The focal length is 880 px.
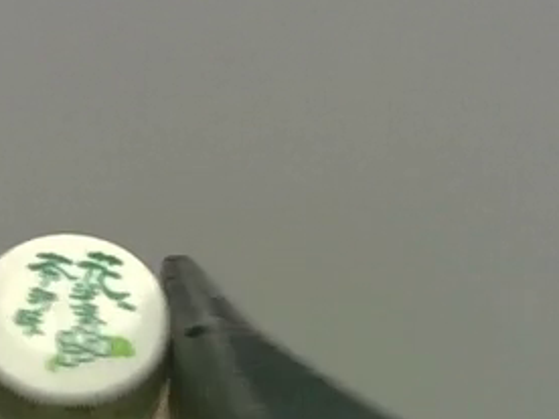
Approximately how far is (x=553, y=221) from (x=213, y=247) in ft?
0.490

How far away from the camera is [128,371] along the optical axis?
0.375 ft

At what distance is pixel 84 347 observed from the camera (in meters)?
0.115

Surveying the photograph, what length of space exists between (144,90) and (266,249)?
0.301 ft

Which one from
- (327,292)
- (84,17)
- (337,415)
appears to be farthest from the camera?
(327,292)

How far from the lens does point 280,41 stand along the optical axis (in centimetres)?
37.9

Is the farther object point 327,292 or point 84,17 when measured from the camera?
point 327,292

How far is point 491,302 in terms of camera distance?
0.428 m

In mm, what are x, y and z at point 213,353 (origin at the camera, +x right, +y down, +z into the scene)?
(-8, 16, 100)

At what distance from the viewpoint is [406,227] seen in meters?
0.412

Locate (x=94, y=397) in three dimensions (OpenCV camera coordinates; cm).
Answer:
(-2.4, 2.5, 11.3)

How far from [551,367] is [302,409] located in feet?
1.244

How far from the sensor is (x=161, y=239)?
1.315 feet

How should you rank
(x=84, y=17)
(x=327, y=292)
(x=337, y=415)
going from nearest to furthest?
(x=337, y=415)
(x=84, y=17)
(x=327, y=292)

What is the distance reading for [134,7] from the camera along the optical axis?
14.42 inches

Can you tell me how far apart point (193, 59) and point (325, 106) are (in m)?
0.060

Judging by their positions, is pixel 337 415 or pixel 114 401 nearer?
pixel 337 415

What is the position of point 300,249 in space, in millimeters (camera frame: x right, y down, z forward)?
(7, 18, 410)

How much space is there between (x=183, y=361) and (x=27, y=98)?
0.291 m

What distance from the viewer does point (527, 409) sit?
44.7cm

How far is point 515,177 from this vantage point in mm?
410

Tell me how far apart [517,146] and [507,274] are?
59 millimetres

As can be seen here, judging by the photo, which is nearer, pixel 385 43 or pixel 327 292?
pixel 385 43
